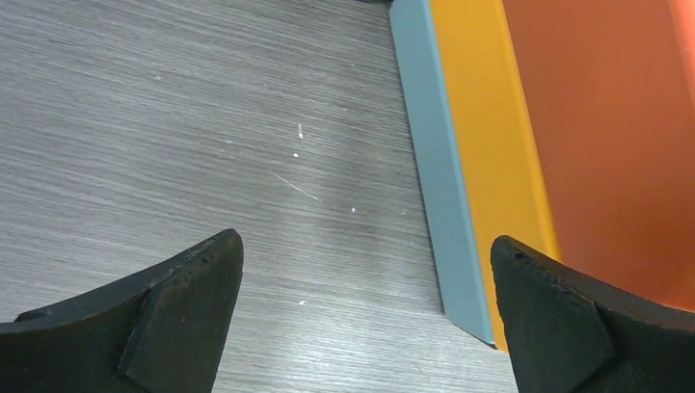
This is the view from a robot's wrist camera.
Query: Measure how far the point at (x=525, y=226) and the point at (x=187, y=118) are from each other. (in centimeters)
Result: Best guess: 22.4 cm.
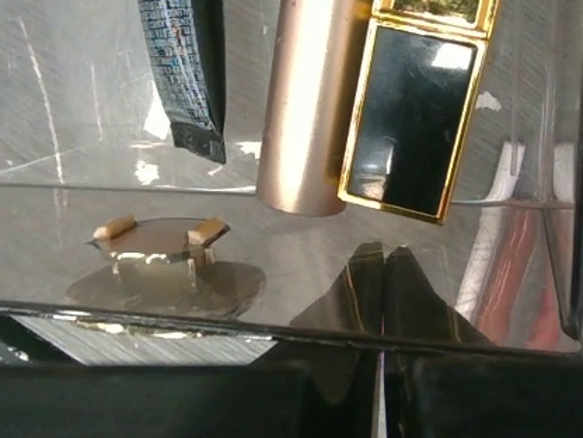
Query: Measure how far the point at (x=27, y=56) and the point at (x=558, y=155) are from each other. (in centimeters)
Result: Best guess: 21.0 cm.
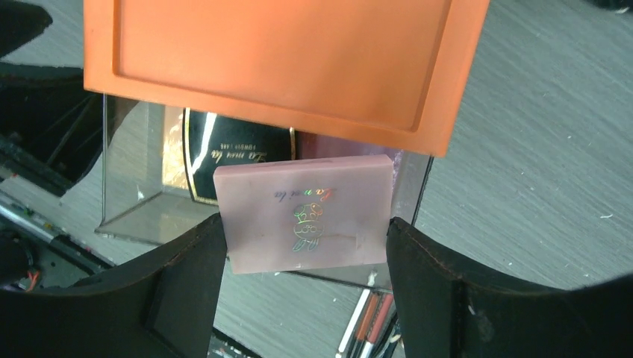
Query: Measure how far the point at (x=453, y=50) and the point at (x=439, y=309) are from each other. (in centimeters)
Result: Best guess: 9.7 cm.
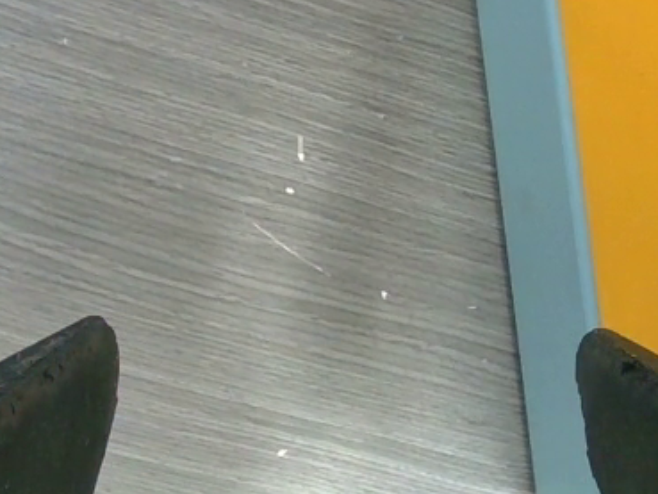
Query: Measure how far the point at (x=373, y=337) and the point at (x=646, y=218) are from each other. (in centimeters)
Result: Best guess: 12.7 cm.
